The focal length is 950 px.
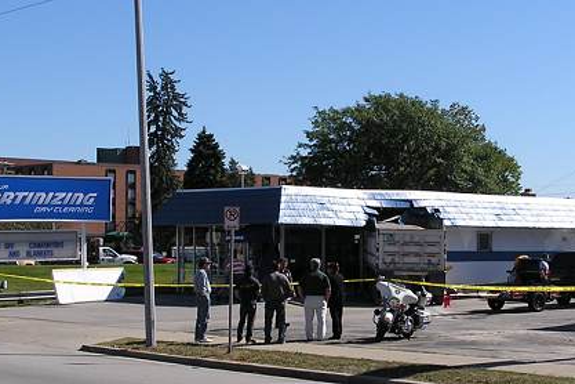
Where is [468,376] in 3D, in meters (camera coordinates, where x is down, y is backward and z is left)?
(3.04, -15.58, -2.99)

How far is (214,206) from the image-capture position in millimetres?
36145

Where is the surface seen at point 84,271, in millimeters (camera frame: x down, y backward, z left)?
(3009, -36195, 7684)

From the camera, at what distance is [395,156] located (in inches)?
2945

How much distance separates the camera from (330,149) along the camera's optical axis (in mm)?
77139

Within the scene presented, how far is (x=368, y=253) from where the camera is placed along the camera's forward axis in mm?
35755

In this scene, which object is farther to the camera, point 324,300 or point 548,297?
point 548,297

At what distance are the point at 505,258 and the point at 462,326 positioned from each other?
1707cm

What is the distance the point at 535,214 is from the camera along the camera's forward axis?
42.9 m

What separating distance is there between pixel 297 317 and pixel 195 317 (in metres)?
3.28

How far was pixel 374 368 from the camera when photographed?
16.8 m

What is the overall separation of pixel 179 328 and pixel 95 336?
287 cm

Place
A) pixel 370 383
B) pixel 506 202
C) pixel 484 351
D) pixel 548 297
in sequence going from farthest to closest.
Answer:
pixel 506 202 > pixel 548 297 > pixel 484 351 > pixel 370 383

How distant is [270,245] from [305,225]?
1.64 m

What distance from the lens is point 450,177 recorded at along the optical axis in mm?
75141

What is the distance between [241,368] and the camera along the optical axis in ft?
58.7

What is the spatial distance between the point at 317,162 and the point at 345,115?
4.43 metres

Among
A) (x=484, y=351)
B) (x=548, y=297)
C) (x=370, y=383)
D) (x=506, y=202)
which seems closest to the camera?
(x=370, y=383)

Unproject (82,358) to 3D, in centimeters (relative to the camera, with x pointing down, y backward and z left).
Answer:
(342, -1960, 423)

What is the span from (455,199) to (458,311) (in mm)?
8671

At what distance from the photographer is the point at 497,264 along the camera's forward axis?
41.6 meters

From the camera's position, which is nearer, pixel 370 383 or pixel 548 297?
pixel 370 383

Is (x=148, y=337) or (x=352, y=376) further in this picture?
(x=148, y=337)
